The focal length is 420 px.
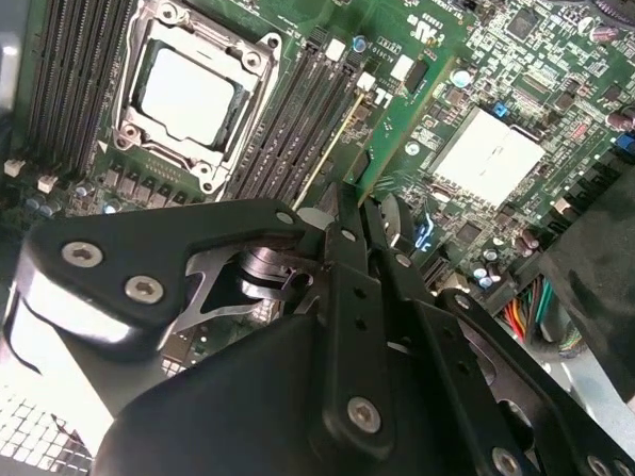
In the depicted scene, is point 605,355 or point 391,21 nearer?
point 605,355

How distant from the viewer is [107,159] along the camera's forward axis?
256mm

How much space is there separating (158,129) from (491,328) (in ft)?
0.664

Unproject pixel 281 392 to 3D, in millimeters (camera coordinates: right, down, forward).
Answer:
(-6, 26, 72)

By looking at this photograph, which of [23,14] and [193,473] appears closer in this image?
[193,473]

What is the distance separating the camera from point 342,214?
0.139 meters

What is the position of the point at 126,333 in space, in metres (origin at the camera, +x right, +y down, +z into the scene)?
(-0.031, 0.016, 0.069)

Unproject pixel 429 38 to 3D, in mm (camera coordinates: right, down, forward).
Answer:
(56, -99, 206)

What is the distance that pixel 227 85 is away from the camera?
0.220 m

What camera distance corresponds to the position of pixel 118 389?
2.73 inches

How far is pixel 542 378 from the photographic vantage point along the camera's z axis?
0.103m

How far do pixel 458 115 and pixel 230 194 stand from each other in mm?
139

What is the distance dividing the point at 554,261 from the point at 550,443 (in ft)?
0.527

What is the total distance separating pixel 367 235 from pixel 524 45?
0.464 feet

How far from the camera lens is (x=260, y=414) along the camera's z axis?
66mm

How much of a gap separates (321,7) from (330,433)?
0.200 meters

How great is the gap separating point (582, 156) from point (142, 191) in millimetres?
257

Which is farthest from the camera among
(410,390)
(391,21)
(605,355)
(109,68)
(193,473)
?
(109,68)

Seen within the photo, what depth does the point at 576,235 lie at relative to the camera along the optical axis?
0.715 feet

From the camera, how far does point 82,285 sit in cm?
6.9

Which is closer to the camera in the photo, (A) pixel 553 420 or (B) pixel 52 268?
(B) pixel 52 268

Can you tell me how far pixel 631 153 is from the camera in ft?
0.709

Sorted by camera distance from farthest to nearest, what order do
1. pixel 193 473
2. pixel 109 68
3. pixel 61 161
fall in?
pixel 61 161 > pixel 109 68 > pixel 193 473
